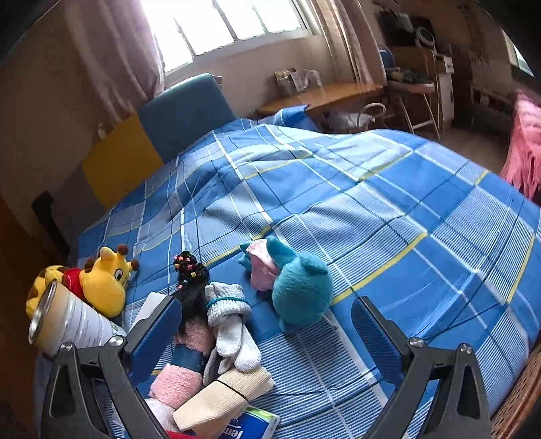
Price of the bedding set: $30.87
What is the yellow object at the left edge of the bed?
A giraffe-like plush toy
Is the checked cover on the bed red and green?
No, it's mainly blue and white.
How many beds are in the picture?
One
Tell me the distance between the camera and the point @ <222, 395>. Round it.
14 cm
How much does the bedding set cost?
$30.87
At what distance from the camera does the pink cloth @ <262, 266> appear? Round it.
23 cm
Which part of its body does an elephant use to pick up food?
An elephant uses its trunk to pick up food.
